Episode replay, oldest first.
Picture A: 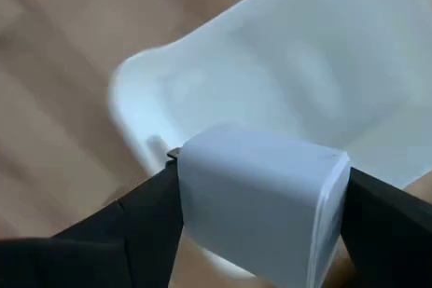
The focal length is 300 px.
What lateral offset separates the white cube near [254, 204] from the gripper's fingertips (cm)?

0.4 centimeters left

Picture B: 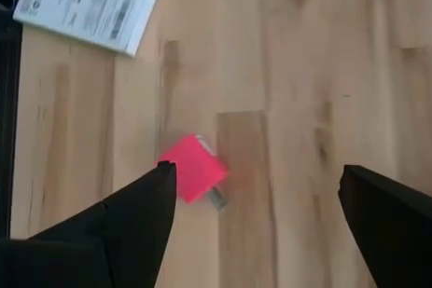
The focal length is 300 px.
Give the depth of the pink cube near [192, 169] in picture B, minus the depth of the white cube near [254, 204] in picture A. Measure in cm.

12.2 centimeters

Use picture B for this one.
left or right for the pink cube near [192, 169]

left

